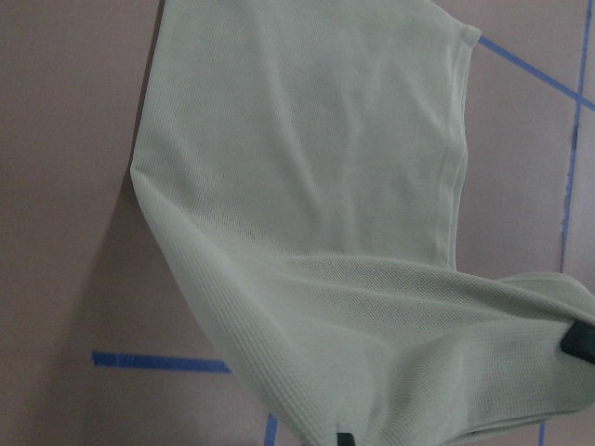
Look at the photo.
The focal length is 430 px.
### What's the distance from my viewpoint to the surface at (511, 231), in millimeters? Reply in plain English.
About 548 millimeters from the camera.

### How far from the camera would you say the surface at (493, 46) is, in millimeters? Reply in plain English.
Roughly 541 millimeters.

### What's the camera depth reading for the surface at (48, 260), in millimeters? Reply in plain English.
The camera is 297 millimeters from the surface at (48, 260).

### Please tell me the depth of the surface at (138, 37) as seen from the camera. In millimeters, please. Reply in plain English.
Estimated at 331 millimeters.

